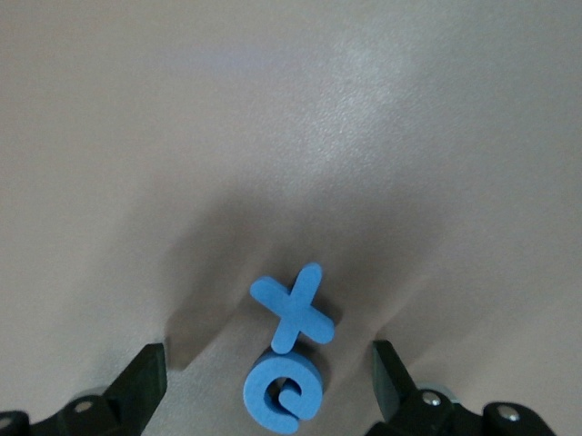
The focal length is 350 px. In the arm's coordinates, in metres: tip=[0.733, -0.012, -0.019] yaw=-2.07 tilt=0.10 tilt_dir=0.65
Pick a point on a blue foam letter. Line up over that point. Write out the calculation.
Blue foam letter: at (300, 404)
Where the gripper would land: (269, 347)
Gap right in the image ≈ 0.016 m
Gap up in the image ≈ -0.014 m
Image right, in the arm's axes = (cos(yaw), sin(yaw)) = (cos(-2.07), sin(-2.07)) = (-0.479, -0.878)
Image up, in the arm's axes = (-sin(yaw), cos(yaw)) = (0.878, -0.479)
Move = gap right × image right + gap up × image up = 0.016 × (-0.479, -0.878) + (-0.014) × (0.878, -0.479) = (-0.020, -0.007) m
Target = tip + move = (0.733, -0.012) + (-0.020, -0.007) = (0.713, -0.019) m
Distance to move = √((-0.020)² + (-0.007)²) = 0.021 m
Lined up to begin with (within 0.02 m)? 0.021 ≥ 0.02, so no
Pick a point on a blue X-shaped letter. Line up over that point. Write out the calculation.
Blue X-shaped letter: at (292, 306)
Where the gripper would land: (269, 347)
Gap right in the image ≈ 0.013 m
Gap up in the image ≈ 0.028 m
Image right, in the arm's axes = (cos(yaw), sin(yaw)) = (cos(-2.07), sin(-2.07)) = (-0.479, -0.878)
Image up, in the arm's axes = (-sin(yaw), cos(yaw)) = (0.878, -0.479)
Move = gap right × image right + gap up × image up = 0.013 × (-0.479, -0.878) + 0.028 × (0.878, -0.479) = (0.018, -0.025) m
Target = tip + move = (0.733, -0.012) + (0.018, -0.025) = (0.751, -0.037) m
Distance to move = √(0.018² + (-0.025)²) = 0.031 m
Lined up to begin with (within 0.02 m)? 0.031 ≥ 0.02, so no
